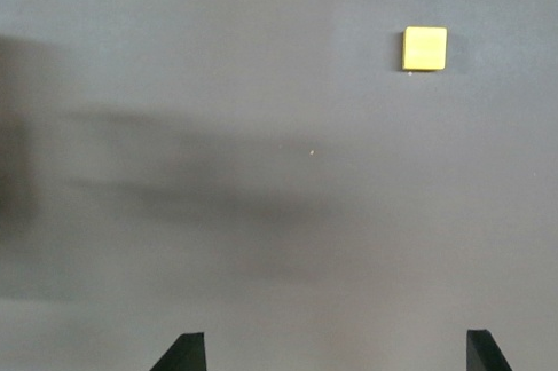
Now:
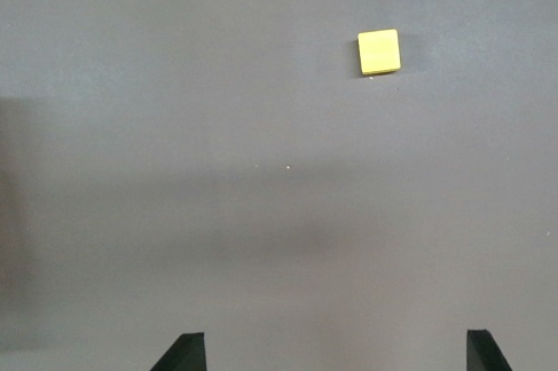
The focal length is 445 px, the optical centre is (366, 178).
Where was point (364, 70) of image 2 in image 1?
[406, 65]
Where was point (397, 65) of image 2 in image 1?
[441, 65]
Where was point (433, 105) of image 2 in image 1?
[469, 110]
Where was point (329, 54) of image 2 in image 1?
[371, 42]
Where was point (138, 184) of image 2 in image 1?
[155, 148]
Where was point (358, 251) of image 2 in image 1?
[370, 245]
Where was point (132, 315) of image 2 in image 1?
[132, 279]
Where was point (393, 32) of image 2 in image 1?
[443, 31]
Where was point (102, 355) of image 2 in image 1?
[96, 314]
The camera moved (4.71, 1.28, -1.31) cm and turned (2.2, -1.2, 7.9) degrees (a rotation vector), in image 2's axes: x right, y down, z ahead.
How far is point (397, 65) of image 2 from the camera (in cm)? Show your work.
In image 1: (441, 65)
Lens distortion: small
With the camera's turn undone = (441, 65) rotated by (-2.2, 1.2, -7.9) degrees = (435, 73)
Shift in x = 435 - 397 = 38 px
Pixels from centre = 435 - 366 = 69 px
Depth = (focal length × move right - pixels from centre × move ahead) / shift = (445 × 4.71 - 69 × (-1.31)) / 38 = (2095.95 - (-90.39)) / 38 = 2186.34 / 38 = 57.5 cm
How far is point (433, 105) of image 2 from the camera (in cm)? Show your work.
In image 1: (469, 110)
Lens distortion: small
With the camera's turn undone = (469, 110) rotated by (-2.2, 1.2, -7.9) degrees = (469, 113)
Shift in x = 469 - 433 = 36 px
Pixels from centre = 469 - 366 = 103 px
Depth = (focal length × move right - pixels from centre × move ahead) / shift = (445 × 4.71 - 103 × (-1.31)) / 36 = (2095.95 - (-134.93)) / 36 = 2230.88 / 36 = 62.0 cm
